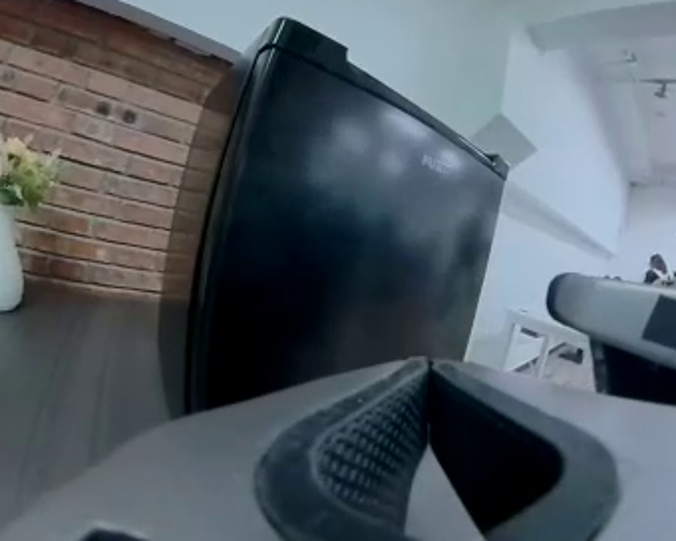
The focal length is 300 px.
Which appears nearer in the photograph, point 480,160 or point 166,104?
point 480,160

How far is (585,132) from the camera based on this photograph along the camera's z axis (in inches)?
80.38

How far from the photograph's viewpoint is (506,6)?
0.910 m

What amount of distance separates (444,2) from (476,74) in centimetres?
35.7

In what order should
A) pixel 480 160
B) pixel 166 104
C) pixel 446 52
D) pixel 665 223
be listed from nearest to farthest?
pixel 480 160
pixel 166 104
pixel 446 52
pixel 665 223

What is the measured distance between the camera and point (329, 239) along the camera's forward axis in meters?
0.278

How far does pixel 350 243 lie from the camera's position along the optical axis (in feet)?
0.958

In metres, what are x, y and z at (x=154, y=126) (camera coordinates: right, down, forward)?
(-0.526, -0.363, 0.753)

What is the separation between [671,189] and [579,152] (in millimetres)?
3917

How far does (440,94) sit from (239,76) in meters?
1.073

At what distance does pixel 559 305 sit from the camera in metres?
0.103

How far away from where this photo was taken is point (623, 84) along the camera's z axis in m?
1.811

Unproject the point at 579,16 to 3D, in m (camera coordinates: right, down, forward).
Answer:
(0.957, -1.062, 0.697)

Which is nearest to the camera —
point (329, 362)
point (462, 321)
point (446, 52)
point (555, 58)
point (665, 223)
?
point (329, 362)

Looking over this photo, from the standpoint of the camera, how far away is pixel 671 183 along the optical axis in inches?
123.99

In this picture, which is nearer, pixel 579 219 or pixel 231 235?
pixel 231 235

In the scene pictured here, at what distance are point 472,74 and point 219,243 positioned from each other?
1316mm

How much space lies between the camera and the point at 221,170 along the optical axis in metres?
0.236

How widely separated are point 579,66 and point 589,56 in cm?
21.9

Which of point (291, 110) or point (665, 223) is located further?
point (665, 223)

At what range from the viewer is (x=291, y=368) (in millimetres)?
296

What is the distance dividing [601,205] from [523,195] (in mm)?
2322

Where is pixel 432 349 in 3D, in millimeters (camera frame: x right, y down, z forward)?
(131, 117, 422)
